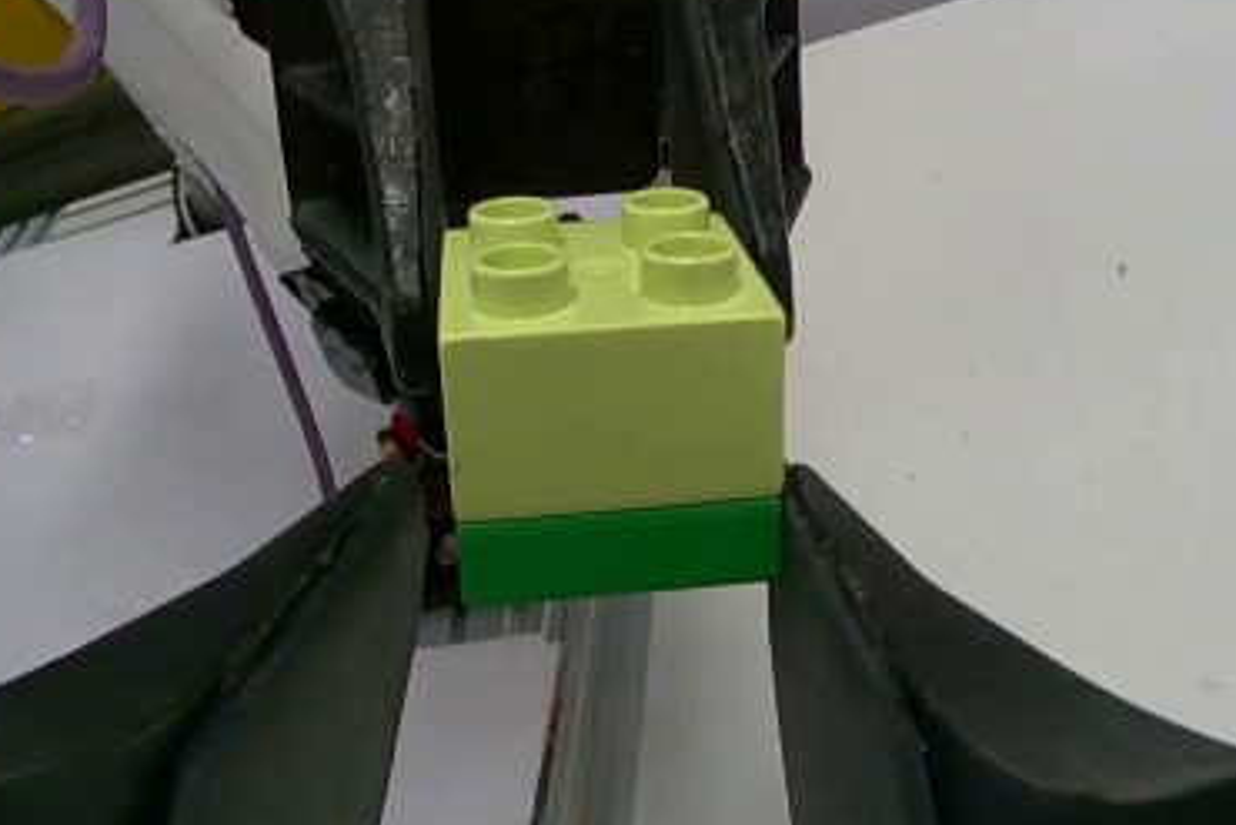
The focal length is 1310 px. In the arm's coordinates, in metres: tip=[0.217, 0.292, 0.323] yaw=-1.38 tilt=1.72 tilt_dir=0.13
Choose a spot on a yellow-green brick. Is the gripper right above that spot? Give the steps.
Yellow-green brick: pixel (606, 349)
Going straight down, the gripper lands at: (593, 489)
Error right in the image ≈ 0.015 m
Error up in the image ≈ -0.014 m, ignoring height (the point only appears above the landing spot because of the viewpoint)
Image right, in the arm's axes = (cos(yaw), sin(yaw)) = (cos(-1.38), sin(-1.38)) = (0.190, -0.982)
Image up, in the arm's axes = (-sin(yaw), cos(yaw)) = (0.982, 0.190)
Move = error right × image right + error up × image up = 0.015 × (0.190, -0.982) + (-0.014) × (0.982, 0.190) = (-0.011, -0.017) m
Goal = tip + move = (0.217, 0.292) + (-0.011, -0.017) = (0.206, 0.275) m
Distance to move = √((-0.011)² + (-0.017)²) = 0.02025 m
Lined up (within 0.02 m)? 0.02025 ≥ 0.02, so no
